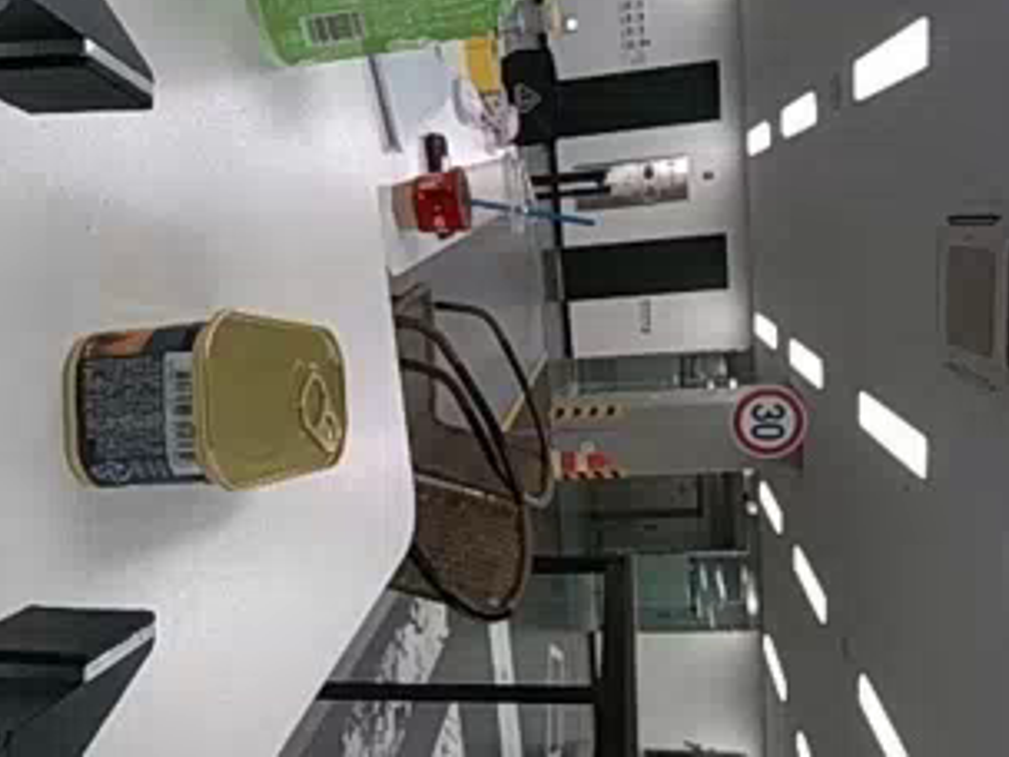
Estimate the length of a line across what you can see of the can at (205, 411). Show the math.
Actual size ≈ 4.7 cm
Edge pixels: (205, 323), (205, 483)
Apparent size = 483 - 323 = 160 px
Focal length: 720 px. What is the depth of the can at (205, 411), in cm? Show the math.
Depth = focal length * actual size / apparent size = 720 * 4.7 / 160 = 21.1 cm
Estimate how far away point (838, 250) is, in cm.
568.1
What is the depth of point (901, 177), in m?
4.387
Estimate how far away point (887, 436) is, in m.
4.883
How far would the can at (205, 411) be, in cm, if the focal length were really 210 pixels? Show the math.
Depth = focal length * actual size / apparent size = 210 * 4.7 / 160 = 6.2 cm
